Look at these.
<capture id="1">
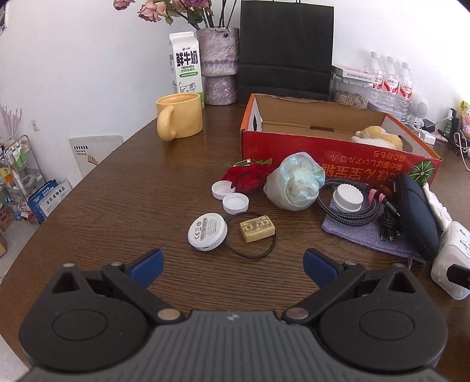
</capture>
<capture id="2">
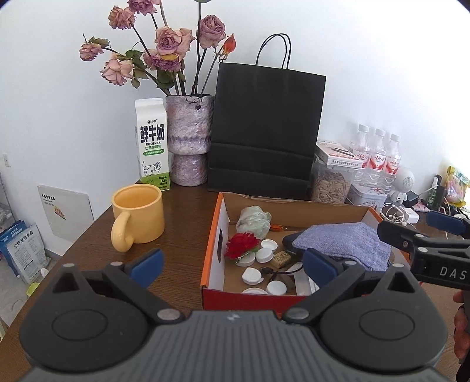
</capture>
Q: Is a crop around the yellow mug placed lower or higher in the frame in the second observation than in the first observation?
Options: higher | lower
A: lower
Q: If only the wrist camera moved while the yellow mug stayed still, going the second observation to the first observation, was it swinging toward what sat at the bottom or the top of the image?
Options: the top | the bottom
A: the bottom
